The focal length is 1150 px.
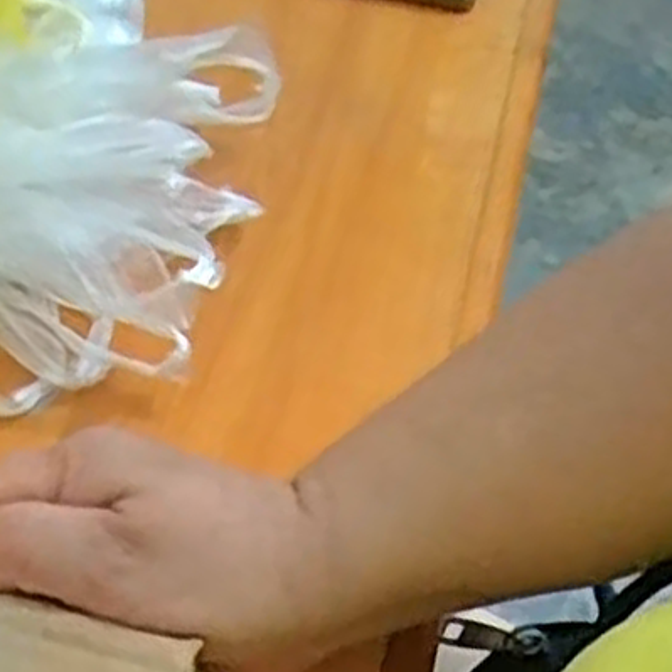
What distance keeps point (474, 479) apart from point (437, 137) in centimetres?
26.4

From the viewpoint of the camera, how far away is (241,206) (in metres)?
0.478

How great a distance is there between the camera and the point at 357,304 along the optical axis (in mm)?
481

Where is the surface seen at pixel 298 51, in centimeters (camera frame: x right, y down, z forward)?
(-1.8, -14.0, 55.9)

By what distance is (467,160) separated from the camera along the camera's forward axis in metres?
0.538

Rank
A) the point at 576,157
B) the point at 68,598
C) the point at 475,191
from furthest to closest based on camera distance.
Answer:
the point at 576,157 → the point at 475,191 → the point at 68,598

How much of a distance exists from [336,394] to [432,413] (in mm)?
117

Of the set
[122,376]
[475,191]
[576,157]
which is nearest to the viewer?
[122,376]

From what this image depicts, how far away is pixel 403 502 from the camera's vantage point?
1.029 ft

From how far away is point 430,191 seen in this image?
520mm

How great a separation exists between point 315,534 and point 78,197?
192 millimetres

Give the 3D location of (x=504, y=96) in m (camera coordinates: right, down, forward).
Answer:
(0.083, -0.118, 0.565)

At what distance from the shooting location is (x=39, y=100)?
456 mm

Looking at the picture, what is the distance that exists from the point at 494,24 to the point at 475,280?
0.562 feet

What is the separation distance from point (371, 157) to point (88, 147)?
13.9 cm

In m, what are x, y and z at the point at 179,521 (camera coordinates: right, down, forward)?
(-0.041, 0.048, 0.300)

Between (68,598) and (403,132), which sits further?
(403,132)

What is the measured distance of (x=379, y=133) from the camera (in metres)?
0.540

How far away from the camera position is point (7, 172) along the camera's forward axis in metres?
0.444

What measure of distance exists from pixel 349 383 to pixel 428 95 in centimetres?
18.2

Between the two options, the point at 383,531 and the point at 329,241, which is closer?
the point at 383,531

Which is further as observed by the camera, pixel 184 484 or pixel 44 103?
pixel 44 103

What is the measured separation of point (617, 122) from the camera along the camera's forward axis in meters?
1.748
